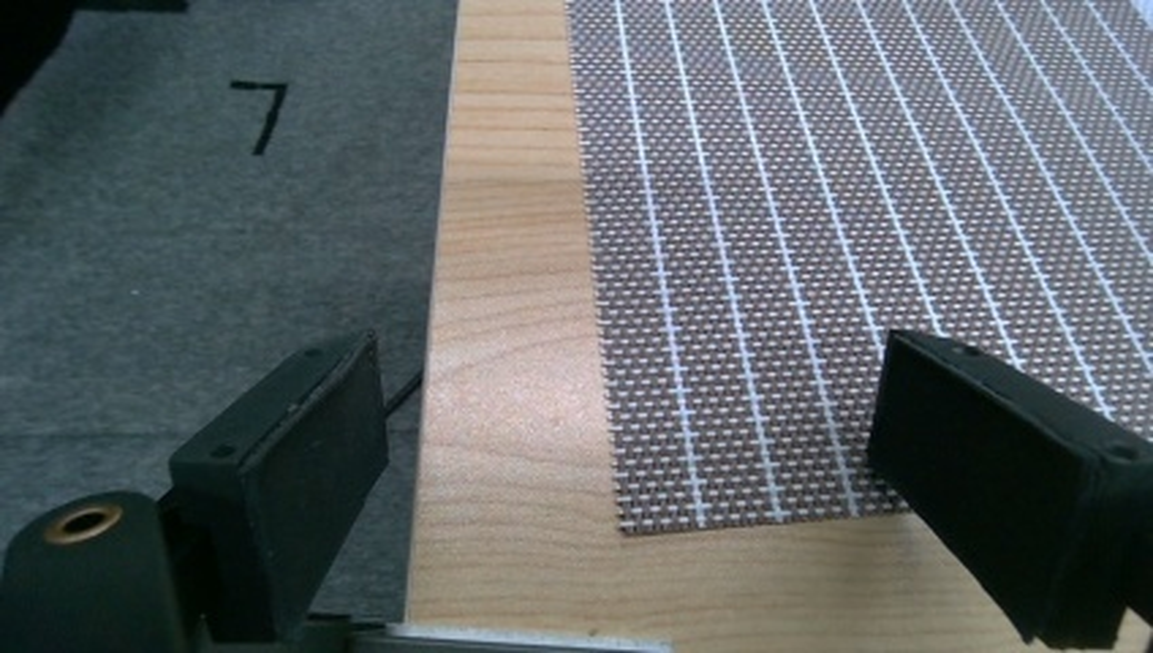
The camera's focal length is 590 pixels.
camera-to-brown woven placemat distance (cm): 12
